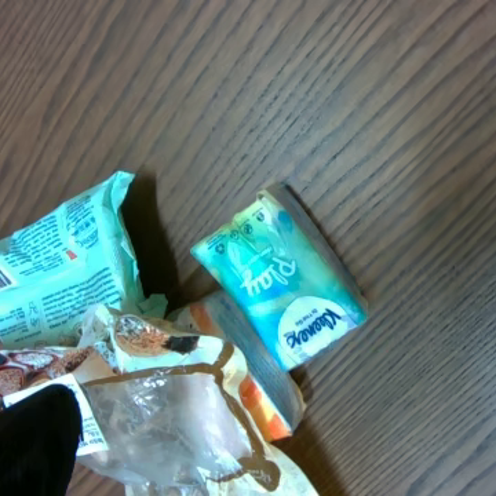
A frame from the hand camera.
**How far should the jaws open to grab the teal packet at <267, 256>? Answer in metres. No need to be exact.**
To fit around the teal packet at <267, 256>, the fingers should spread 0.05 m.

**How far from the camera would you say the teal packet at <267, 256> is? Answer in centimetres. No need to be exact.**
Measured from the camera, the teal packet at <267, 256> is 20 cm away.

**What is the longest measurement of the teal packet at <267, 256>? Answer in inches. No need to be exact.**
The estimate for the length of the teal packet at <267, 256> is 3 in.

